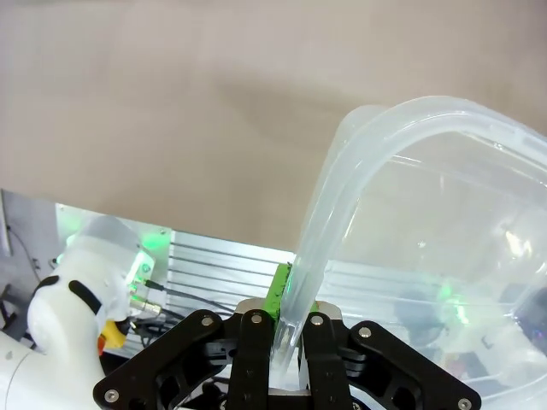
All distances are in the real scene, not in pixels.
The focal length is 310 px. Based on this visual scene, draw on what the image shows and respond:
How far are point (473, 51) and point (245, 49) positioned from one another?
0.285m

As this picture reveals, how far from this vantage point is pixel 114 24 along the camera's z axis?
269 mm

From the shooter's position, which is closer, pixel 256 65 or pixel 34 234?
pixel 256 65

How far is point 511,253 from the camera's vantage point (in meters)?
0.217

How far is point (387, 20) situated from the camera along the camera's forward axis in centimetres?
28.5

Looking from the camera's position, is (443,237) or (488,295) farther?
(488,295)

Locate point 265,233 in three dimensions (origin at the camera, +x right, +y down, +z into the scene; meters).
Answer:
(-0.011, 0.030, 0.385)

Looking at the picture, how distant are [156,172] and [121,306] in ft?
0.902

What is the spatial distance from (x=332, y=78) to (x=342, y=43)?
0.134ft

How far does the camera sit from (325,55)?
0.301m

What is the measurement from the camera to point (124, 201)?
13.99 inches

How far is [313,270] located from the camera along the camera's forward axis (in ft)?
0.356

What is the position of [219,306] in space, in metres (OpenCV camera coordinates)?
(-0.111, 0.198, 0.606)

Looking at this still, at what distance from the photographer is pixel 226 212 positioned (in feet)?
1.213

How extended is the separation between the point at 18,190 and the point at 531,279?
2.139 feet

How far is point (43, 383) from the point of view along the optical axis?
0.231 metres

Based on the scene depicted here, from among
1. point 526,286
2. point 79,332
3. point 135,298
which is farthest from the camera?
point 135,298
